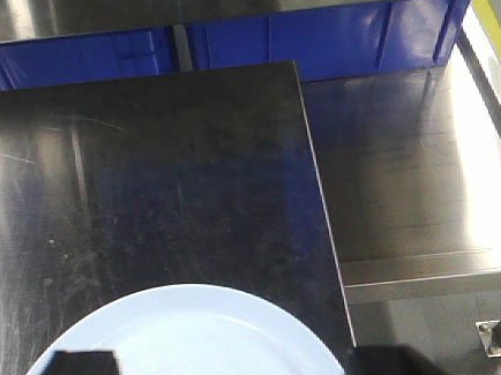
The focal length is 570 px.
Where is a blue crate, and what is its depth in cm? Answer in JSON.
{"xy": [403, 35], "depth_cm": 93.7}
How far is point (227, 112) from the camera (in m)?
0.439
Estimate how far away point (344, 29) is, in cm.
92.5
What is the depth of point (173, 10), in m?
0.425
